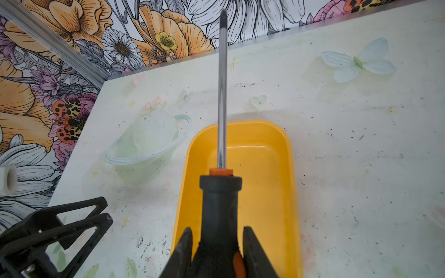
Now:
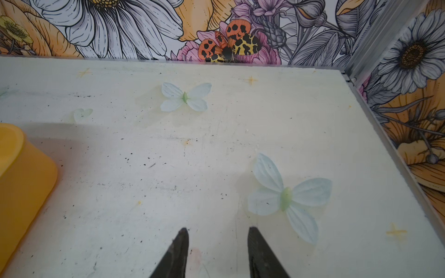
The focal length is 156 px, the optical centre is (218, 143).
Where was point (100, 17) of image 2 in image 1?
[243, 2]
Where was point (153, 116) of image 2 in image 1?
[331, 90]
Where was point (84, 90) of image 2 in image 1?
[242, 79]
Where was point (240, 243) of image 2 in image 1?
out of view
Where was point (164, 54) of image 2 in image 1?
[299, 20]
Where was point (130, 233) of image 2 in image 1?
[374, 195]
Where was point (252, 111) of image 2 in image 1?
out of view
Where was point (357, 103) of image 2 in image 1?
out of view
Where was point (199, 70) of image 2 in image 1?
[358, 25]
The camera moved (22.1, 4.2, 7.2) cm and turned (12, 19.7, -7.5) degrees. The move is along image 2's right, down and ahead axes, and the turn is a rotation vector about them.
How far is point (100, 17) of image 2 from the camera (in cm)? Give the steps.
In image 1: (243, 2)
Lens distortion: small, but non-square pixels can throw off triangulation
Depth: about 34.8 cm
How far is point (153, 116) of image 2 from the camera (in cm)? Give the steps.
In image 1: (331, 90)
Lens distortion: small
Without the rotation = (331, 90) rotated by (-12, -19.7, 7.5) degrees = (264, 139)
Disparity in x = 264 - 153 = 111 px
Pixels from centre = 264 - 218 = 46 px
Depth = (focal length * move right - pixels from centre * move ahead) / disparity = (156 * 22.1 - 46 * 7.2) / 111 = (3447.6 - 331.2) / 111 = 3116.4 / 111 = 28.1 cm
